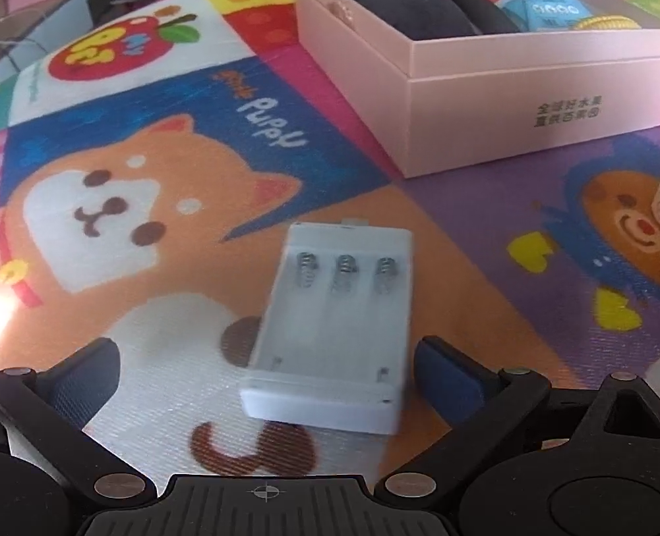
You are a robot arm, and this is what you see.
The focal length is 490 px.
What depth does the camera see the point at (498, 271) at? ~190 millimetres.
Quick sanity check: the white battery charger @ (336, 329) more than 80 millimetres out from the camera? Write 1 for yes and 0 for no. 1
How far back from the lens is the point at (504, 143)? ~232 millimetres.
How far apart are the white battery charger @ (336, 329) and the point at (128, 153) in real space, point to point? ~177 millimetres.
